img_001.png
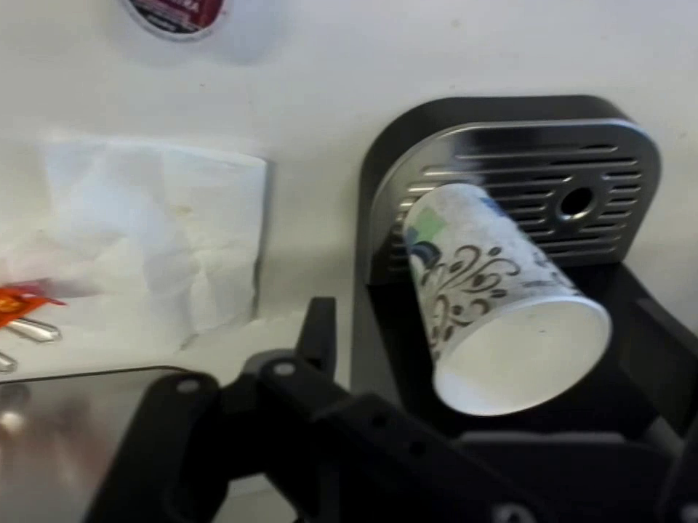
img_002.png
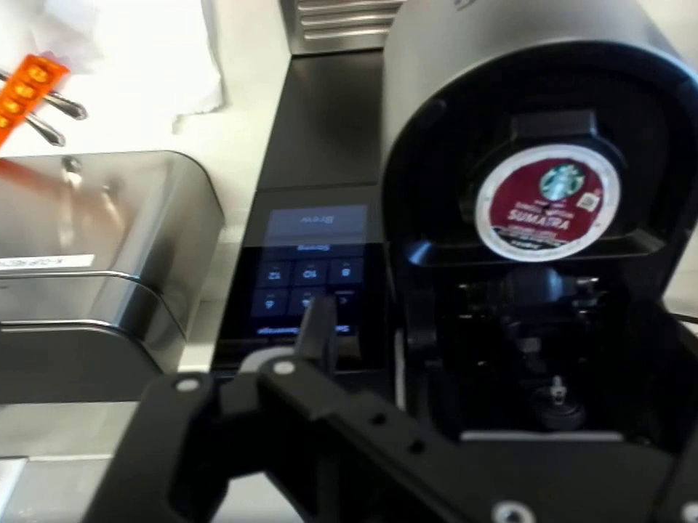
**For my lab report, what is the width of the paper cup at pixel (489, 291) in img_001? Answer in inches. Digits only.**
3.1

